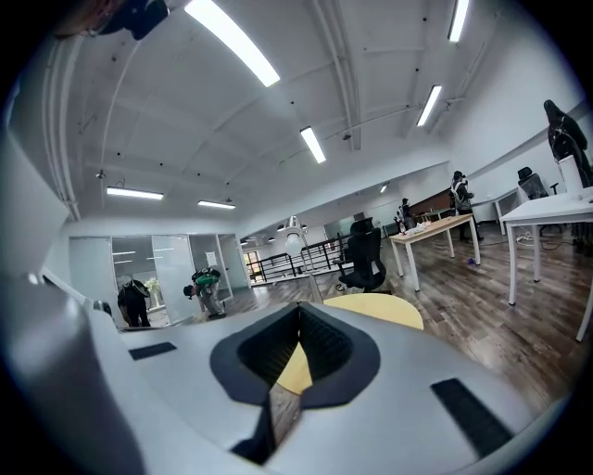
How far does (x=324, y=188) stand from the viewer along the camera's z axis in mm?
4278

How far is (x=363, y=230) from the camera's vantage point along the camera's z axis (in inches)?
60.11

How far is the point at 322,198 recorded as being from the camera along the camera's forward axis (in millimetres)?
4321

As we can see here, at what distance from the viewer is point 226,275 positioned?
180.49 inches

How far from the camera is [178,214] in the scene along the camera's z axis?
3631 mm

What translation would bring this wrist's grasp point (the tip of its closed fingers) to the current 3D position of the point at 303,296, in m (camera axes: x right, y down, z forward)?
(0.124, 1.304, 2.823)

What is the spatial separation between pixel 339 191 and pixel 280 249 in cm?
313.5

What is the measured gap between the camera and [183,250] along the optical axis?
11.541ft

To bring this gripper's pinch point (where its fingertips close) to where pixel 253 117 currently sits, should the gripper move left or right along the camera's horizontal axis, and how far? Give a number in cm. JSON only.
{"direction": "left", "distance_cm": 90.1}

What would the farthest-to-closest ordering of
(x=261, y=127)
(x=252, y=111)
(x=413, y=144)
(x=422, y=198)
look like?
(x=422, y=198) → (x=413, y=144) → (x=261, y=127) → (x=252, y=111)

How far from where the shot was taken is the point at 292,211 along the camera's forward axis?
476.1 cm

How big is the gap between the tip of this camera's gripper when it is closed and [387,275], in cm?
312.3

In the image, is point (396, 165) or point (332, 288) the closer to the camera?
point (332, 288)

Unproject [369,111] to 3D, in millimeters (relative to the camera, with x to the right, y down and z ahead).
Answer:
(1632, -2823, 2387)

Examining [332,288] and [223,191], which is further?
[223,191]

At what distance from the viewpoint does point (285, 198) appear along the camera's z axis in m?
4.830

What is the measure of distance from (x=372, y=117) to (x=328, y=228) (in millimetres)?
4282

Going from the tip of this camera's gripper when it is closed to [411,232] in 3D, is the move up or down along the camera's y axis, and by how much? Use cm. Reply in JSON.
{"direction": "up", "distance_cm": 8.6}

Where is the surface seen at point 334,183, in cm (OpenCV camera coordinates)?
(112.1, -161.0, 415.2)

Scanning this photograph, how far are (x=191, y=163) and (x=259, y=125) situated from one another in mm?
2011

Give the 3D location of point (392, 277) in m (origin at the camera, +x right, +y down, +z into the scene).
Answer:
(1.776, 0.812, 2.288)

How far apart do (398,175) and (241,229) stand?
603.7cm

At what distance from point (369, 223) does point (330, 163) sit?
3.390 m

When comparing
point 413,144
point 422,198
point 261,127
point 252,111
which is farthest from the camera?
point 422,198

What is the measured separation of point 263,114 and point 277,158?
4.938 feet

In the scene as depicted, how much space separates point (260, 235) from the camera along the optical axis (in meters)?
5.861
